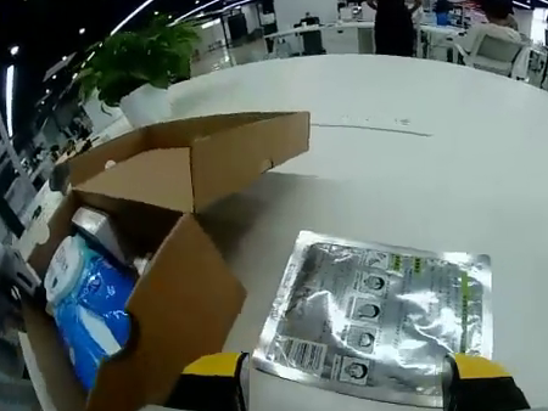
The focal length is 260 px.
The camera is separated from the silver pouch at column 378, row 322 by 5.7 inches.
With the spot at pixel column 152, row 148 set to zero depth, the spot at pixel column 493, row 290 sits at -10.0 inches.
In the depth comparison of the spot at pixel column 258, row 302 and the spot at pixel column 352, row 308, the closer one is the spot at pixel column 352, row 308.
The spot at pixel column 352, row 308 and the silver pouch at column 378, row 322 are 0.8 inches apart.
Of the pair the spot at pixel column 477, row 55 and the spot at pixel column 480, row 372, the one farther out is the spot at pixel column 477, row 55.
